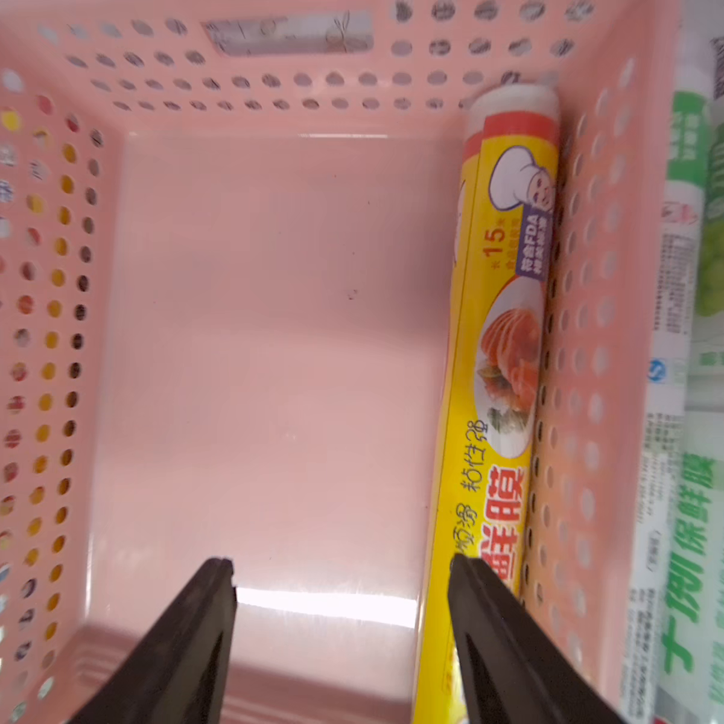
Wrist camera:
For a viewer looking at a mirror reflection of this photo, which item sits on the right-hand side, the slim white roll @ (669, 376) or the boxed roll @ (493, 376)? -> the boxed roll
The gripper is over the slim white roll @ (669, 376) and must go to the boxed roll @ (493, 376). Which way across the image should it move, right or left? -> left
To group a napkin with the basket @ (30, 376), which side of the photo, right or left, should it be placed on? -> left
